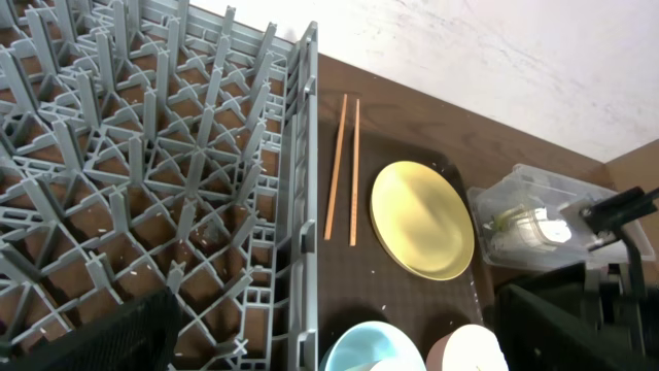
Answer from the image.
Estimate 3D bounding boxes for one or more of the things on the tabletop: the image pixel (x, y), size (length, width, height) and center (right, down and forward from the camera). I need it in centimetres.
yellow plate: [418, 217]; [18.0, 16.2, 1.7]; [13.8, 5.1, 49.7] cm

